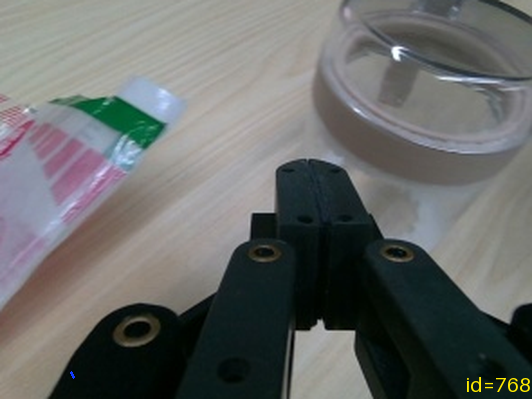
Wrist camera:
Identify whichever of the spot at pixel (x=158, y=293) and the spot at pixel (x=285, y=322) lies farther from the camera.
the spot at pixel (x=158, y=293)
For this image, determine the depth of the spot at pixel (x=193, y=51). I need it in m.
0.28 metres
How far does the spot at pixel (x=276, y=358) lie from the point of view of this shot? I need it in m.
0.05 metres
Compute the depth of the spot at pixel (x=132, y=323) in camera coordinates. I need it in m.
0.06 metres
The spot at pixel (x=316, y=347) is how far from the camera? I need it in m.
0.17 metres
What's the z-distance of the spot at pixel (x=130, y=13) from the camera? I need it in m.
0.31 metres
